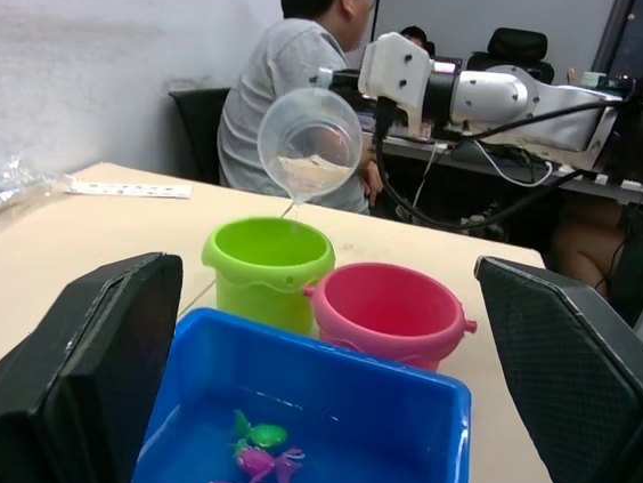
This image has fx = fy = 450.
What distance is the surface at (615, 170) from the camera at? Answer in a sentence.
The surface at (615, 170) sits about 0.334 m away.
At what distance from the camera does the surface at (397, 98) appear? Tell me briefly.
Around 0.356 m.
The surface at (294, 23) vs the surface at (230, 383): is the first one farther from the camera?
Yes.
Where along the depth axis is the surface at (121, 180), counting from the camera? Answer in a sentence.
I'd say 0.715 m.
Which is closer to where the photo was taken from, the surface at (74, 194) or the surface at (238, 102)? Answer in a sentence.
The surface at (74, 194) sits closer.
